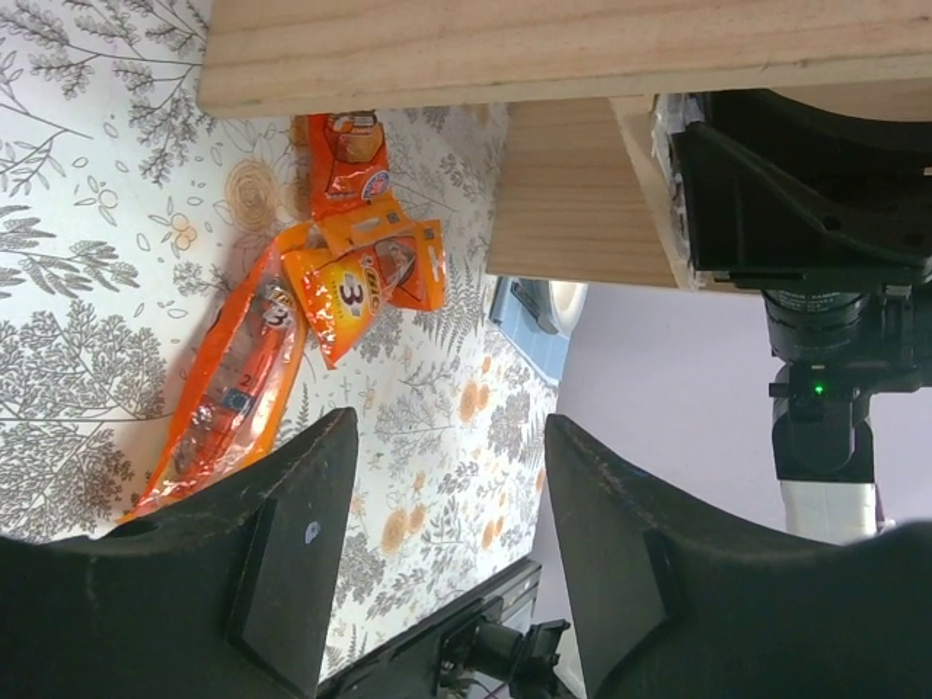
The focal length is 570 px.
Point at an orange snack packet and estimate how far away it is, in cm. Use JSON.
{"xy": [347, 139], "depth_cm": 34.8}
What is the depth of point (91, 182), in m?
0.241
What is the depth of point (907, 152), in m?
0.267
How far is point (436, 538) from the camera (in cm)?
60.8
